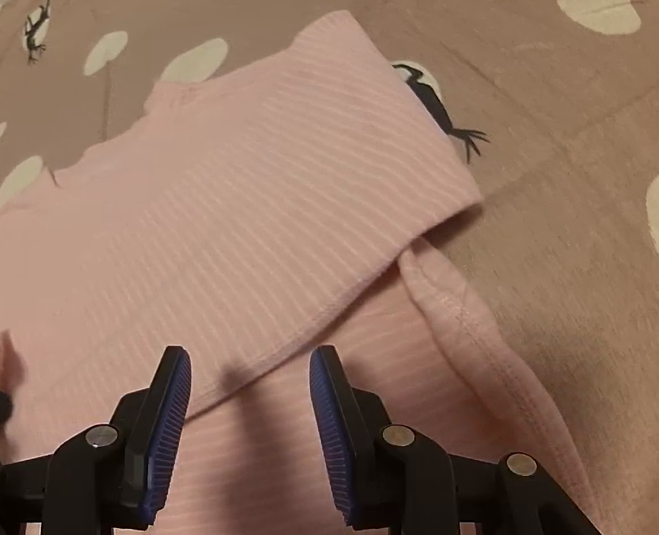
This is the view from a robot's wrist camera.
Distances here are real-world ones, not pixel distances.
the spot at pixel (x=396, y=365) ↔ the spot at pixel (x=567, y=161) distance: 12 cm
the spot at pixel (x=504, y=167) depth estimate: 18 cm
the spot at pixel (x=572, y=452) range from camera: 11 cm
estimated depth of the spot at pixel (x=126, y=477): 7 cm
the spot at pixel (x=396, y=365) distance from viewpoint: 15 cm
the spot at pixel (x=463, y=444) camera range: 13 cm
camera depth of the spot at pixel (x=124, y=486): 6 cm
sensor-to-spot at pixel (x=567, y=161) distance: 17 cm
